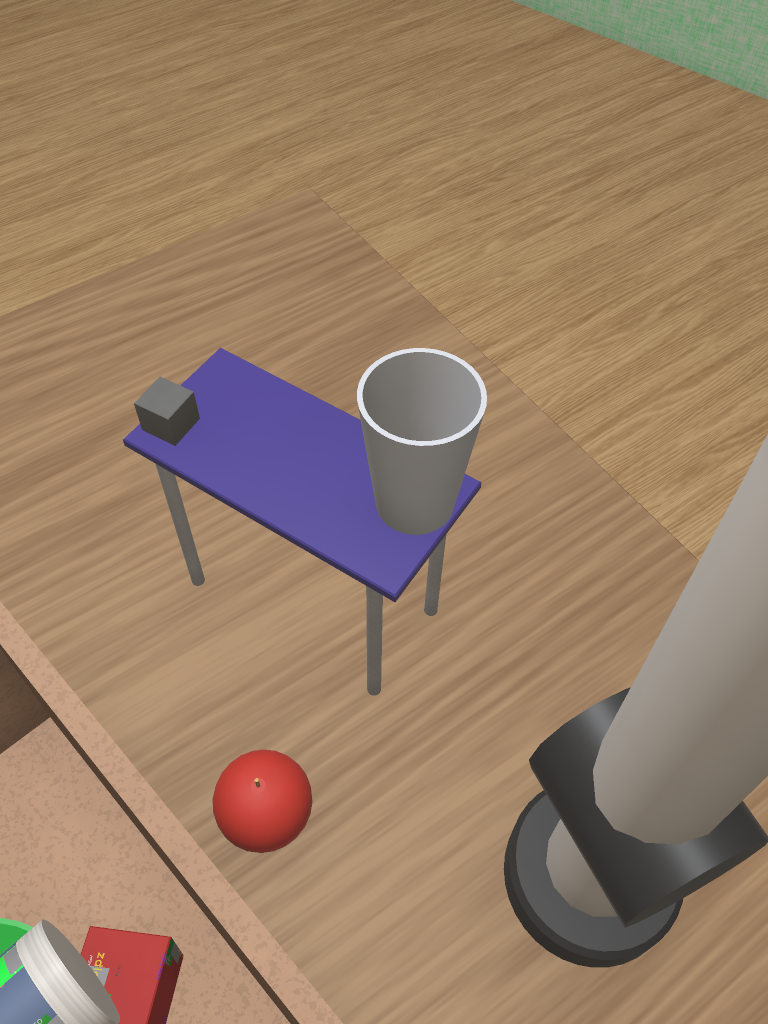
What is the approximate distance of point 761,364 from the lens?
6.611 feet

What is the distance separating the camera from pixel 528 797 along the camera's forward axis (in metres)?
0.640

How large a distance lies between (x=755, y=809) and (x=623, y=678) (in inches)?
4.82

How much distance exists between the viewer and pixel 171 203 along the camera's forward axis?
2304 millimetres

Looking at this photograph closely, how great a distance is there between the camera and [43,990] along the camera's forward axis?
45.3 centimetres

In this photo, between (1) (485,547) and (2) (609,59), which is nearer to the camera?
(1) (485,547)

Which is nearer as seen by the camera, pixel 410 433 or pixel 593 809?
pixel 593 809

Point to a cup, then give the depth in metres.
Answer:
(419,412), 0.542 metres

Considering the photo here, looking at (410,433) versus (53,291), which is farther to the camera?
(53,291)

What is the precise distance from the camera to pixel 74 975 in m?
0.463

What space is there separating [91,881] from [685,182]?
2279mm

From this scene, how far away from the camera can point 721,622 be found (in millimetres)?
296

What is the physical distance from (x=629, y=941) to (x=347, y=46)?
8.884 ft

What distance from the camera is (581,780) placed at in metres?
0.464

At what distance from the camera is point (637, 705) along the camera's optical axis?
38.2 cm

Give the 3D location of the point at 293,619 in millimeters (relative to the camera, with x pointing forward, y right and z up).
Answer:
(716, -69, -82)

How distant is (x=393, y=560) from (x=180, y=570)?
10.06 inches

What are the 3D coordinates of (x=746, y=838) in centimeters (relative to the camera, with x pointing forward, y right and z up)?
(43.8, 17.0, -15.3)
